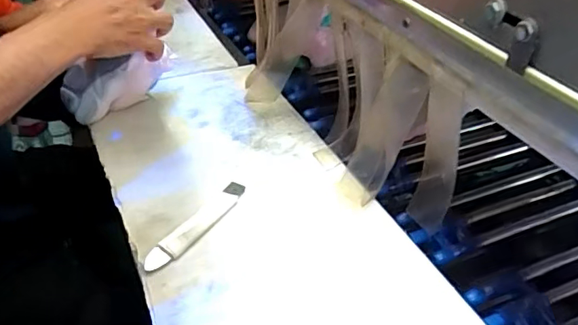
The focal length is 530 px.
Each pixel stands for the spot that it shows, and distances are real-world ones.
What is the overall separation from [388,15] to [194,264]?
335 millimetres

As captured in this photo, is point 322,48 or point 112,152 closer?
point 112,152

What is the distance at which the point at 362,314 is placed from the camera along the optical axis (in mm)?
523

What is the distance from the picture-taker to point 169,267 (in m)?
0.558

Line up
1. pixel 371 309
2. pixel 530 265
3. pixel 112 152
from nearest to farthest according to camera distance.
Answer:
1. pixel 371 309
2. pixel 530 265
3. pixel 112 152

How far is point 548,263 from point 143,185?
0.511 metres

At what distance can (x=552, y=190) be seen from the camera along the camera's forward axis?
759mm

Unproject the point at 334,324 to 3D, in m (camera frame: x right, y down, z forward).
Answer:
(0.043, 0.157, 0.512)

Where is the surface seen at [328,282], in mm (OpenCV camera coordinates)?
(41, 125, 554)

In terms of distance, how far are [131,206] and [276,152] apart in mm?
213

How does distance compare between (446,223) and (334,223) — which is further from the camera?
(446,223)

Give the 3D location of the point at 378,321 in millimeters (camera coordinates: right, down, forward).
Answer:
(87, 155, 517)

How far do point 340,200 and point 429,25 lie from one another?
0.240m

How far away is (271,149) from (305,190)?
105 mm

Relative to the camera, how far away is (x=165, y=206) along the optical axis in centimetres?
63.8

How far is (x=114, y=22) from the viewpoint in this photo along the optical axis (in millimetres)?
610

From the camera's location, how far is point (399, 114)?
599 millimetres

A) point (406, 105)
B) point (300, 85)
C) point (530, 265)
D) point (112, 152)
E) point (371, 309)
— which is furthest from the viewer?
point (300, 85)

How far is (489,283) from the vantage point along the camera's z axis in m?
0.619

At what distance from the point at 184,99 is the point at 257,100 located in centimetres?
11.6

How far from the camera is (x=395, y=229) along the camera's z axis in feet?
2.030

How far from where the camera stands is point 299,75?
105.3 cm
